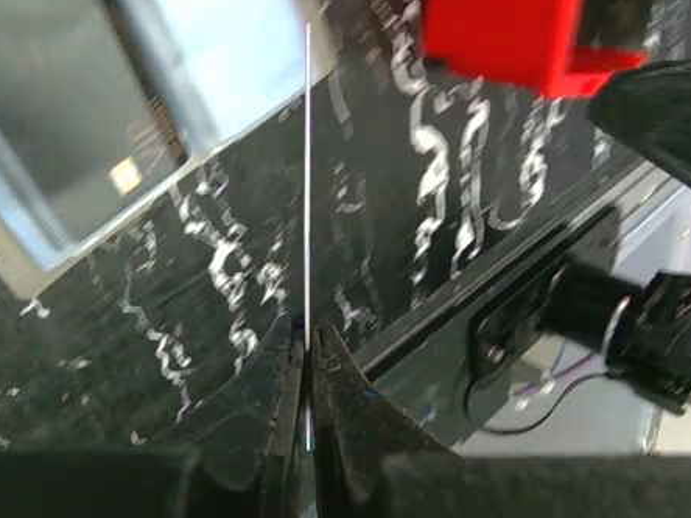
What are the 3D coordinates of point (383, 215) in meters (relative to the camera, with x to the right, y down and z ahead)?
(0.020, -0.023, 0.362)

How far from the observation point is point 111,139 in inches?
8.74

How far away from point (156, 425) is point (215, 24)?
0.17 m

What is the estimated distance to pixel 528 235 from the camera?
49.1 cm

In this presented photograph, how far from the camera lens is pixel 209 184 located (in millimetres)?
274

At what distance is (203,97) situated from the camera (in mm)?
244

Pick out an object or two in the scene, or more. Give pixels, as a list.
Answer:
- credit card (307,182)

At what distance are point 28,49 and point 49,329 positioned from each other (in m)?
0.10

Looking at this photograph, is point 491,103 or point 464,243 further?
point 464,243

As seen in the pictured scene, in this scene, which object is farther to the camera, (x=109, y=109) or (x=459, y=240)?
(x=459, y=240)

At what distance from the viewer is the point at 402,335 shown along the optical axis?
41.8cm

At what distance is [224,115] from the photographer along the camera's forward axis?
25.4 centimetres

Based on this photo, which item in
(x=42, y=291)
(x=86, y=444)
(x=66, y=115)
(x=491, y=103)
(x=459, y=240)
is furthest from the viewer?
(x=459, y=240)

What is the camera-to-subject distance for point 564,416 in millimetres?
677

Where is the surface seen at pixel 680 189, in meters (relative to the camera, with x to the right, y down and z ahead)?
(0.334, -0.070, 0.681)

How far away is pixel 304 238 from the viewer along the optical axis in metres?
0.32

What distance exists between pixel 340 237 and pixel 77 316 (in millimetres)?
139

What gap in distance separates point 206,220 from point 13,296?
0.267 feet
